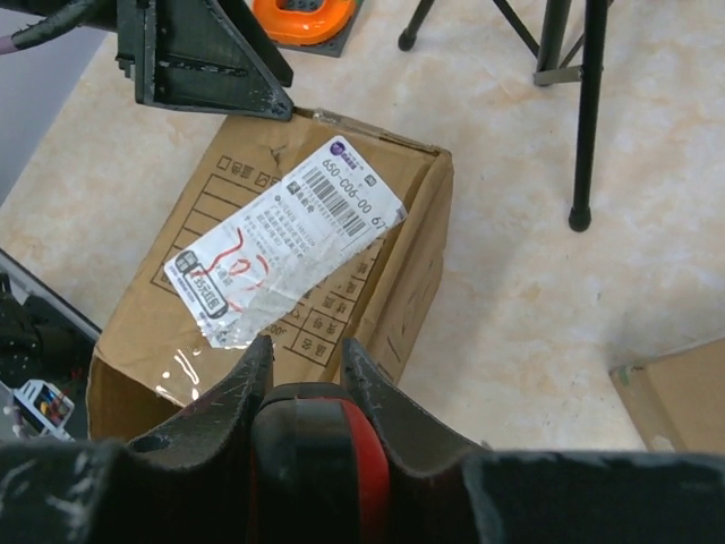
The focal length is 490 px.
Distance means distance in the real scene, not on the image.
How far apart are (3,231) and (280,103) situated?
590mm

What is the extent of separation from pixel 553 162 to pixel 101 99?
23.29 inches

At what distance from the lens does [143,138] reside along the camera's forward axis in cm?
62.3

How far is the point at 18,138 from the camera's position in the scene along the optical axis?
704mm

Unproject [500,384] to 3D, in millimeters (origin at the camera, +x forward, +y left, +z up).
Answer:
(460, -125, -104)

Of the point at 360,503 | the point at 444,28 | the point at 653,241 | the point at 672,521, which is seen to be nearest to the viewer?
the point at 672,521

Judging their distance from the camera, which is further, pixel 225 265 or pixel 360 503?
pixel 225 265

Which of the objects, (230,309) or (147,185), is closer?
(230,309)

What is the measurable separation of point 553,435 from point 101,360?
0.372 meters

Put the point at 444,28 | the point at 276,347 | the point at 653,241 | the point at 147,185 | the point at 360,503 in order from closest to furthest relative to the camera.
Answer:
the point at 360,503 < the point at 276,347 < the point at 653,241 < the point at 444,28 < the point at 147,185

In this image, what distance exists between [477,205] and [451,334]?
132 millimetres

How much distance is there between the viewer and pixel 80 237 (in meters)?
0.613

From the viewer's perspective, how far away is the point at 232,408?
3.65 inches

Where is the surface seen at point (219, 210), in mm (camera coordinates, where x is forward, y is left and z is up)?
(283, 85, 36)

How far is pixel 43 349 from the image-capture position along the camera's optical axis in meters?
0.498

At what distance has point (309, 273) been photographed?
0.264m

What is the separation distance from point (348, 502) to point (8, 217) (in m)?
0.773

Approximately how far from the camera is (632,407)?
16.11 inches

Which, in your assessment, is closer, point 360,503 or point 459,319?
point 360,503

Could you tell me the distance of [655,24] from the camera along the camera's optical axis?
500 mm

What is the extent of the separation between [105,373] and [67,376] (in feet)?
1.127

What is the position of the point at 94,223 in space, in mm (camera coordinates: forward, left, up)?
(613, 351, 63)

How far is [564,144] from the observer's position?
494mm
